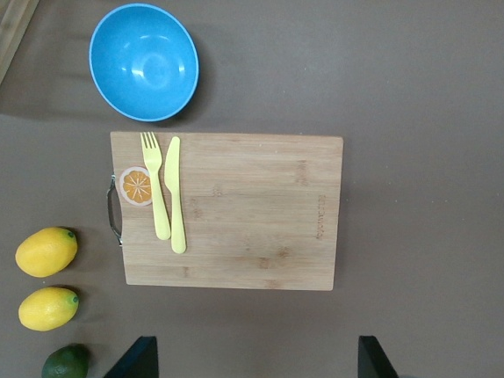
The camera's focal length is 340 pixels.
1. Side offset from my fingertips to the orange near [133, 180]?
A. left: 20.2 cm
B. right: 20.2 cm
A. left: 20.2 cm
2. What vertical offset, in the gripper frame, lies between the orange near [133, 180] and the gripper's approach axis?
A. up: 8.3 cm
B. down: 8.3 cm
A. up: 8.3 cm
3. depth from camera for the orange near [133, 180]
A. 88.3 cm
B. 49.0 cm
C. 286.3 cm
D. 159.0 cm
B. 49.0 cm
